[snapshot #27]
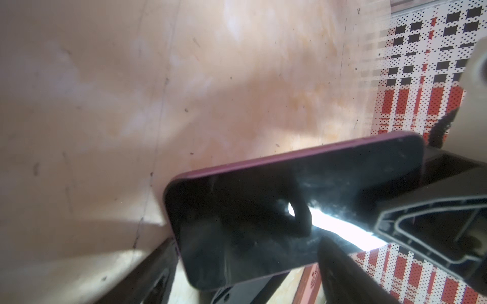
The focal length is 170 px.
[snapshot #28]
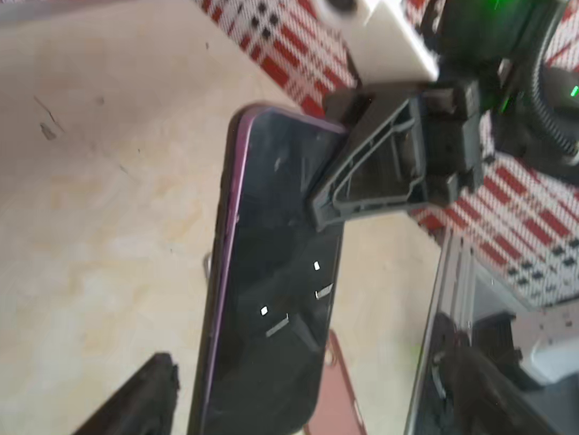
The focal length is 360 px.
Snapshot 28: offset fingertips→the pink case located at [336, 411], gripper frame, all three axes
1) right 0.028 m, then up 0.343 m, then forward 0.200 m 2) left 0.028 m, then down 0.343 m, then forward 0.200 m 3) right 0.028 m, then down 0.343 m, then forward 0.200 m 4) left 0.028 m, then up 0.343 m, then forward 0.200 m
3)
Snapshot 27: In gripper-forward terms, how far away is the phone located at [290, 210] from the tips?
0.009 m
